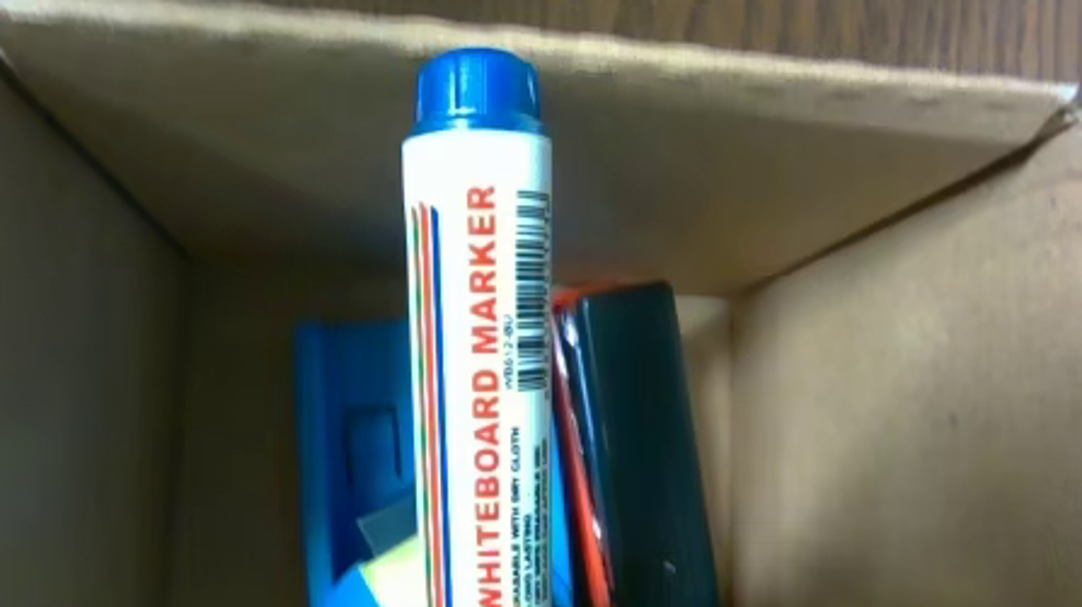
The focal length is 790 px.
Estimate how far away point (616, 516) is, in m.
0.151
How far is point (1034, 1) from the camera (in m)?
0.213
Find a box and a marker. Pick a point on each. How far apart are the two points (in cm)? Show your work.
Box: pixel (901, 243), depth ~ 13.2 cm
Marker: pixel (478, 146), depth ~ 7.2 cm
Gap across the image ~ 7.0 cm
Depth gap = 13.2 - 7.2 = 6.0 cm
Total distance = sqrt(gap across the image**2 + depth gap**2) = sqrt(7.0**2 + 6.0**2) = 9.2 cm
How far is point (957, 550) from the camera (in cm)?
11.8
